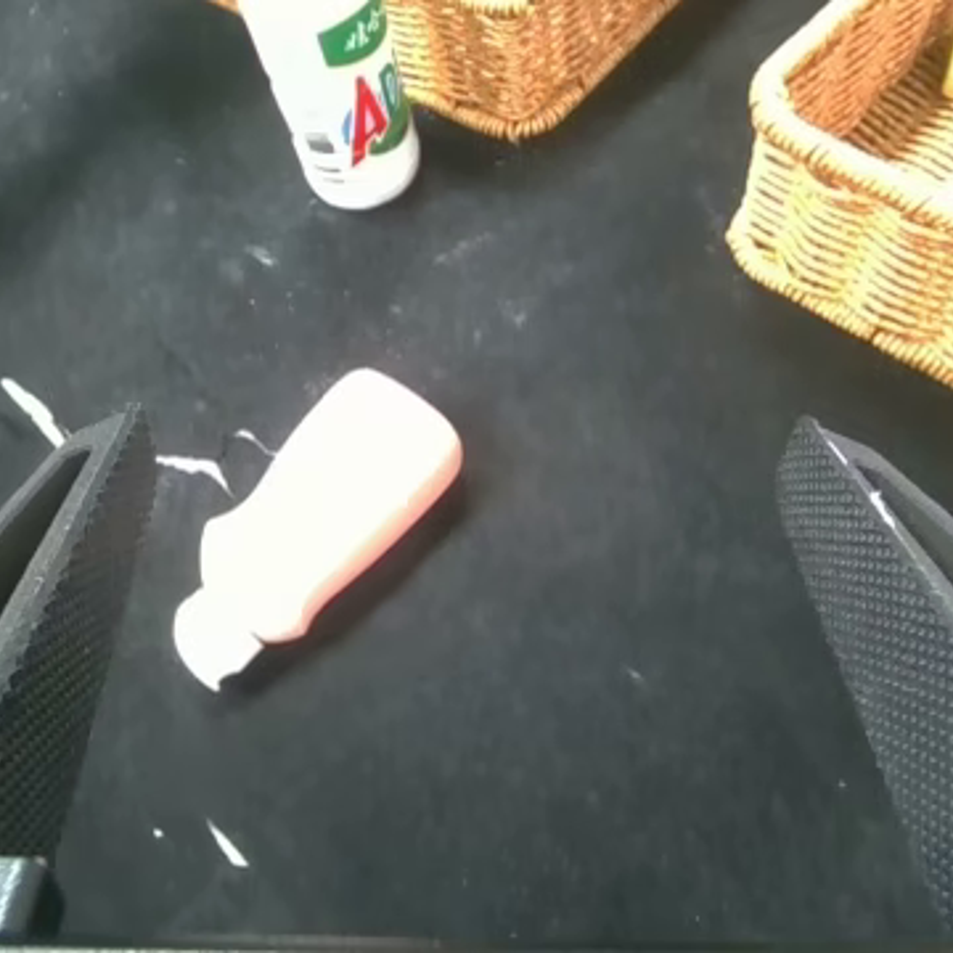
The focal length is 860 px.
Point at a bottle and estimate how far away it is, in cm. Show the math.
Pixel: (363, 467)
Endpoints: (178, 650), (425, 403)
Size in the image = √((425 − 178)² + (650 − 403)²) = 349 px
True size ≈ 11.6 cm
Depth = focal length × true size / size in the image = 860 × 11.6 / 349 = 28.6 cm
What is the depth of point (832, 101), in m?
0.302
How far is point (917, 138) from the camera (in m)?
0.321
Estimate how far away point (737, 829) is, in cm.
24.0
